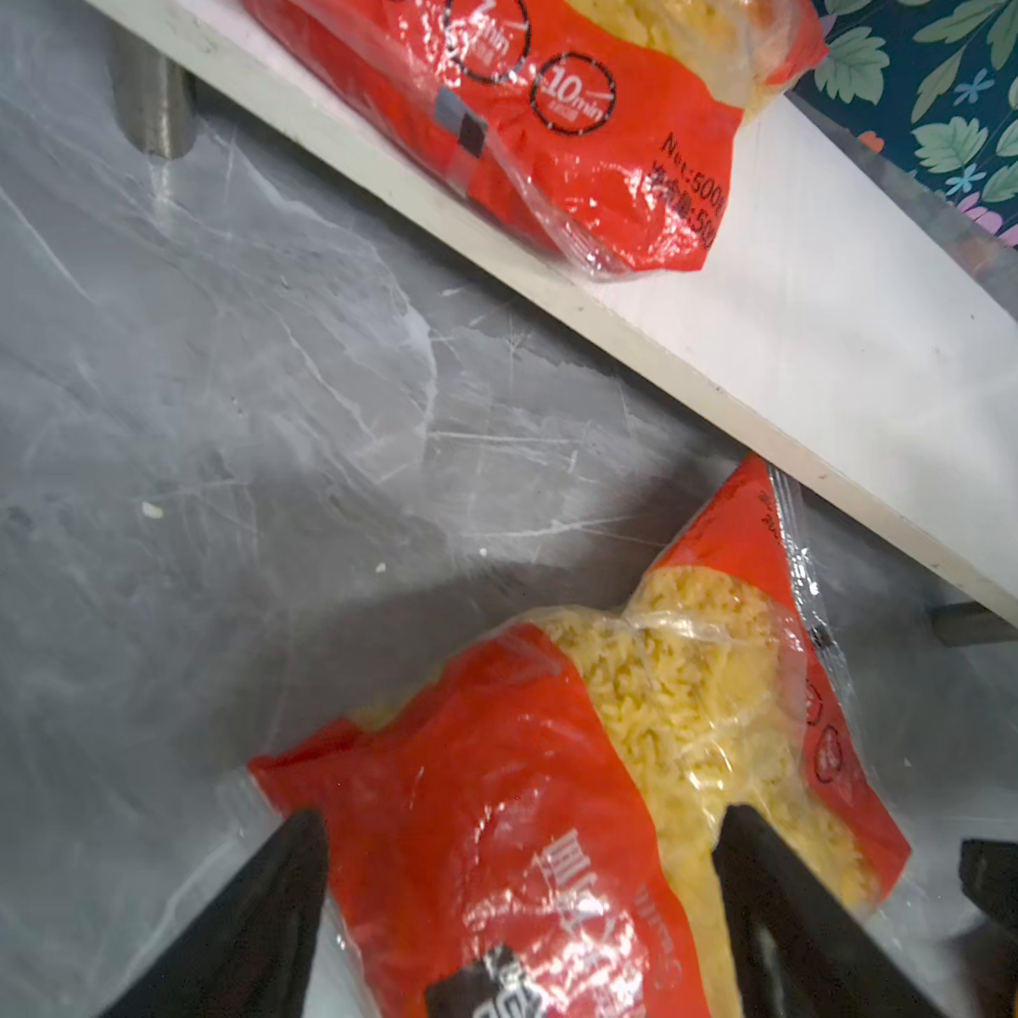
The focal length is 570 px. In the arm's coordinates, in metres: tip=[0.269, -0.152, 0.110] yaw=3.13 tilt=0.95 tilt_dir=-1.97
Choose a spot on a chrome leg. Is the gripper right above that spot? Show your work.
Chrome leg: at (152, 86)
Going straight down, the gripper lands at: (423, 819)
Offset right in the picture ≈ -0.096 m
Offset up in the picture ≈ 0.198 m
Picture right, in the arm's axes = (cos(yaw), sin(yaw)) = (cos(3.13), sin(3.13)) = (-1.000, 0.012)
Picture up, in the arm's axes = (-sin(yaw), cos(yaw)) = (-0.012, -1.000)
Move = offset right × picture right + offset up × picture up = -0.096 × (-1.000, 0.012) + 0.198 × (-0.012, -1.000) = (0.094, -0.199) m
Goal = tip + move = (0.269, -0.152) + (0.094, -0.199) = (0.363, -0.351) m
Distance to move = √(0.094² + (-0.199)²) = 0.220 m
Lined up (within 0.02 m)? 0.220 ≥ 0.02, so no
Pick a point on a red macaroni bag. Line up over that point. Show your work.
Red macaroni bag: at (548, 111)
Going straight down, the gripper lands at: (423, 819)
Offset right in the picture ≈ 0.002 m
Offset up in the picture ≈ 0.155 m
Picture right, in the arm's axes = (cos(yaw), sin(yaw)) = (cos(3.13), sin(3.13)) = (-1.000, 0.012)
Picture up, in the arm's axes = (-sin(yaw), cos(yaw)) = (-0.012, -1.000)
Move = offset right × picture right + offset up × picture up = 0.002 × (-1.000, 0.012) + 0.155 × (-0.012, -1.000) = (-0.004, -0.155) m
Goal = tip + move = (0.269, -0.152) + (-0.004, -0.155) = (0.265, -0.307) m
Distance to move = √((-0.004)² + (-0.155)²) = 0.155 m
Lined up before moving (within 0.02 m)? 0.155 ≥ 0.02, so no
